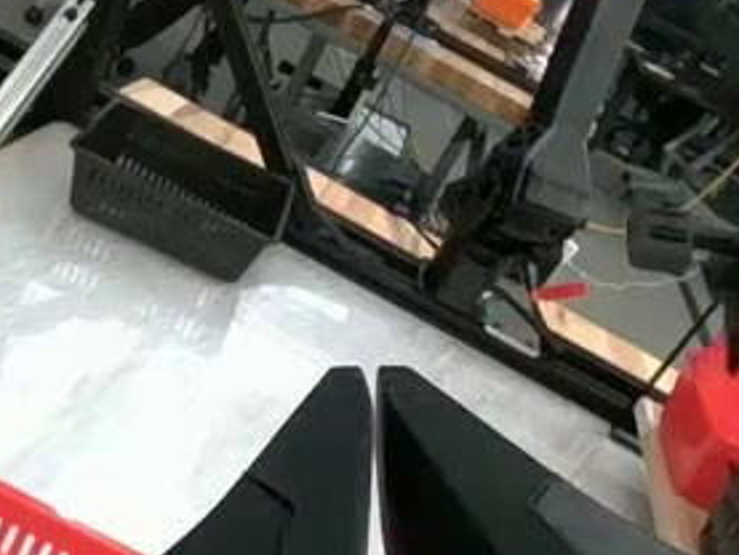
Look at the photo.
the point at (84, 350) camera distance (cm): 47.8
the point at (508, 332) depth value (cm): 72.6
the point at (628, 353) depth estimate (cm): 79.0
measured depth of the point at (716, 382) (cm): 58.7
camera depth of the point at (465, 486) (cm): 7.4
